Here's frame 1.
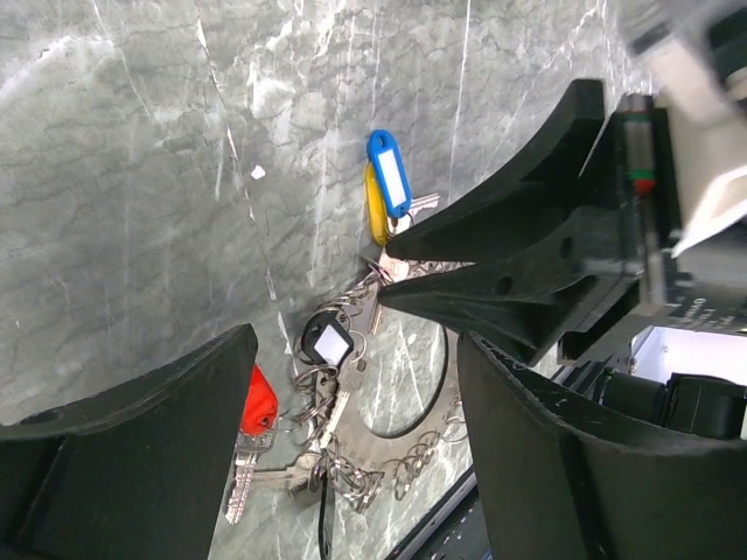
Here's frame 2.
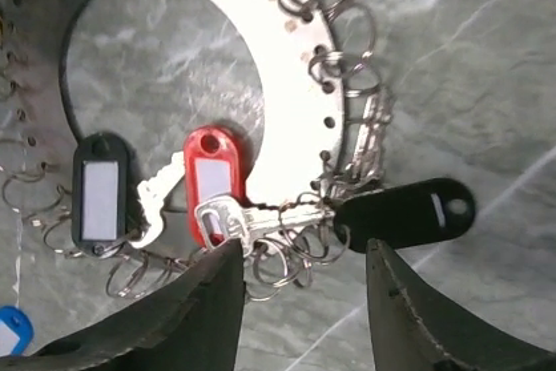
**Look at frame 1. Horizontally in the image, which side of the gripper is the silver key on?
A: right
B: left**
B

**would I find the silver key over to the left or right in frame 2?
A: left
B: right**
A

